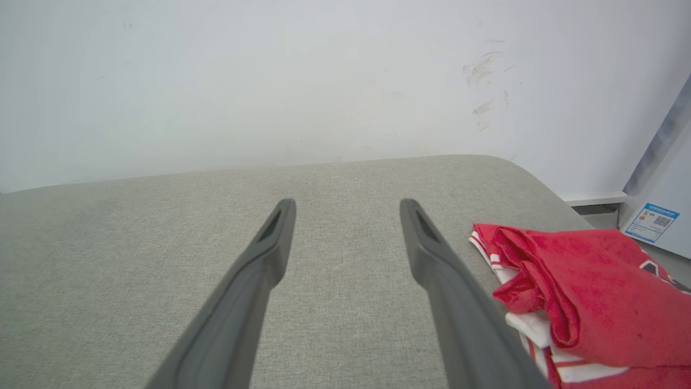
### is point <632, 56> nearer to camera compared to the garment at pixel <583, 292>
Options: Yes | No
No

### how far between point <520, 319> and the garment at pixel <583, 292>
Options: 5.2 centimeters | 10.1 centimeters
5.2 centimeters

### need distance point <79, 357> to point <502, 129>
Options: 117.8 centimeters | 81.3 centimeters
81.3 centimeters

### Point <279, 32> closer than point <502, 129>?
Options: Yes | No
Yes

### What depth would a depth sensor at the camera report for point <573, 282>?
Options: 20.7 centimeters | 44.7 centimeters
20.7 centimeters

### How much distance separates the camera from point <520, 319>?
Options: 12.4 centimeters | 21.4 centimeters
21.4 centimeters

